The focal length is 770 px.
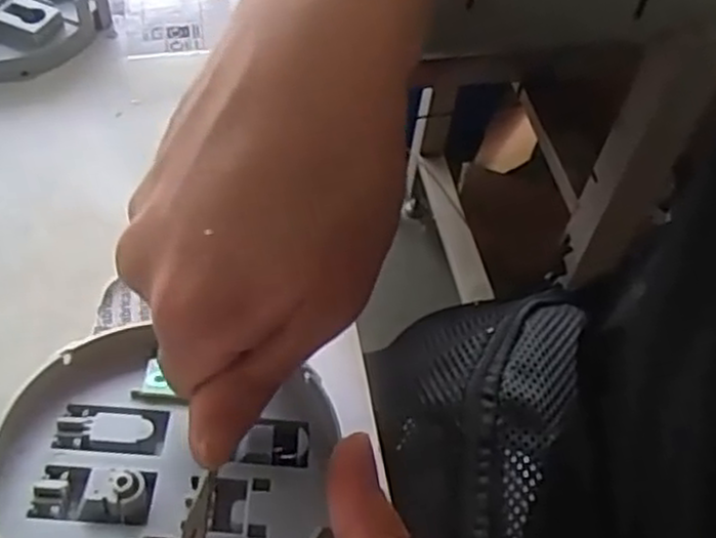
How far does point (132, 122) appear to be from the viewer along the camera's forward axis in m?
0.36

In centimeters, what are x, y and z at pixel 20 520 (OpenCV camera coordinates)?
(-9.8, 7.3, 22.1)

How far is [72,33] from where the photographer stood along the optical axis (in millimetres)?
372

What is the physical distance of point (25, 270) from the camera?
1.002ft

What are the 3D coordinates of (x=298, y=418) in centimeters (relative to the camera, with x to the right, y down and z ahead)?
(-2.0, 5.0, 26.2)

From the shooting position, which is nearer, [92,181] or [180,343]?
[180,343]

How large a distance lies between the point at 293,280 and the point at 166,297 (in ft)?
0.11

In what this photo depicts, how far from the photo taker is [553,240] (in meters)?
1.18

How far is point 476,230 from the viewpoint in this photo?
1.18 meters

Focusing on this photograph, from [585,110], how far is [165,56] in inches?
19.64

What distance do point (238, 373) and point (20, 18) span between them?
0.25 metres

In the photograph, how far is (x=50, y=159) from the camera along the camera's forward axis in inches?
13.38

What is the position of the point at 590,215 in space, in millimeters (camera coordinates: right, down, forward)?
(206, -48, 701)

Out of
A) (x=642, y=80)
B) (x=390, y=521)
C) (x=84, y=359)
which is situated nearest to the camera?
(x=390, y=521)

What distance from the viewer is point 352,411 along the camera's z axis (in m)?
0.28

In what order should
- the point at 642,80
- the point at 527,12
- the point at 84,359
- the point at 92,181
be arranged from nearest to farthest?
the point at 84,359
the point at 92,181
the point at 527,12
the point at 642,80

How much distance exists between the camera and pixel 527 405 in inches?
13.78

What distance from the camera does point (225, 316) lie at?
20.2cm

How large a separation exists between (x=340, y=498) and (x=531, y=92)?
0.65 metres

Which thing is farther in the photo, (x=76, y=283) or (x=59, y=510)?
(x=76, y=283)

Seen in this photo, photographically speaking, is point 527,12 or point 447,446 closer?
point 447,446

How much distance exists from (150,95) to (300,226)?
201 mm

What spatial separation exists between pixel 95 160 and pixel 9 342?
3.79 inches
